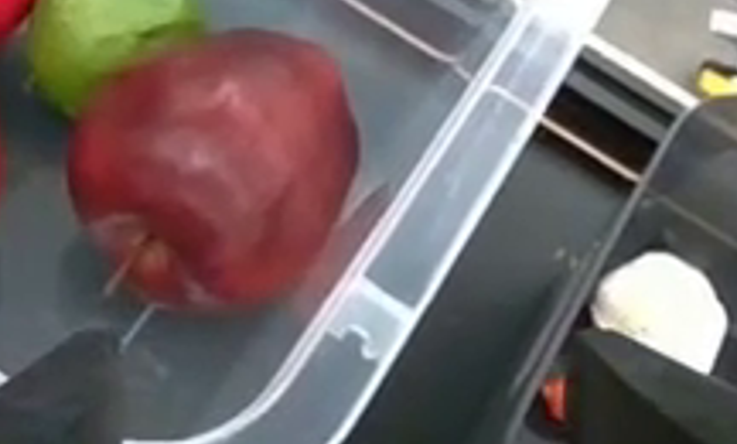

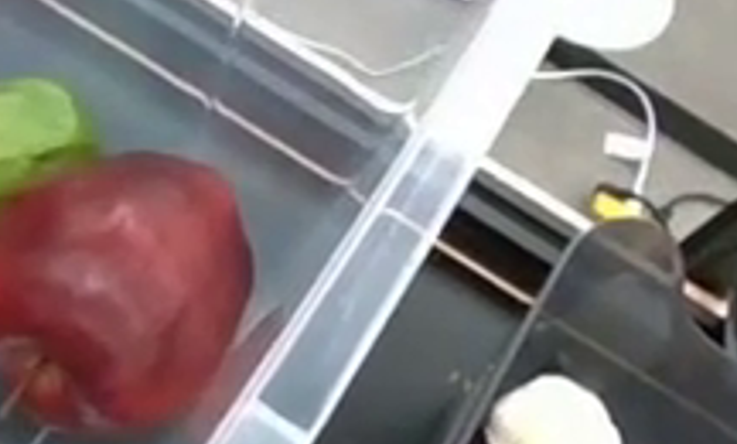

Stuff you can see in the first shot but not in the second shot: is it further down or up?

Down

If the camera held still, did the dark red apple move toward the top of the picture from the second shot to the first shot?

Yes

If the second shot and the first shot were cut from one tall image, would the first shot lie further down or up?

Down

